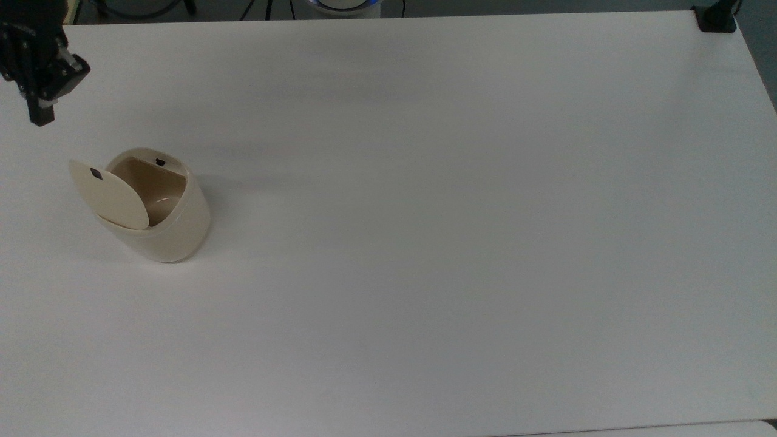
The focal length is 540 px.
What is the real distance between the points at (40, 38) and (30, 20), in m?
0.02
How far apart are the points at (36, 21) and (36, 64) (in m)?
0.06
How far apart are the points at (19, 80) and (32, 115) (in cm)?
4.2
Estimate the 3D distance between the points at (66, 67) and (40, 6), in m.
0.06
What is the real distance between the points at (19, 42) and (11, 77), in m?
0.06
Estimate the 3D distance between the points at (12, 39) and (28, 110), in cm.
8.3
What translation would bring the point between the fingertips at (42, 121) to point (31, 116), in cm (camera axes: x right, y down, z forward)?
-0.3, -0.3, -1.5
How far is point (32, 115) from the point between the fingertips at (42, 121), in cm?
1.5
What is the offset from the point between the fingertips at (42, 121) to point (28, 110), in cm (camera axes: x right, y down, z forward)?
-0.4, -0.8, -1.8
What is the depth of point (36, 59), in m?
0.55
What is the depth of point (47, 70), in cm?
57.3
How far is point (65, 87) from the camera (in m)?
0.56
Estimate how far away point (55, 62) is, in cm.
56.0
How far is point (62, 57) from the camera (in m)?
0.54
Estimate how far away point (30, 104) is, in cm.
59.0
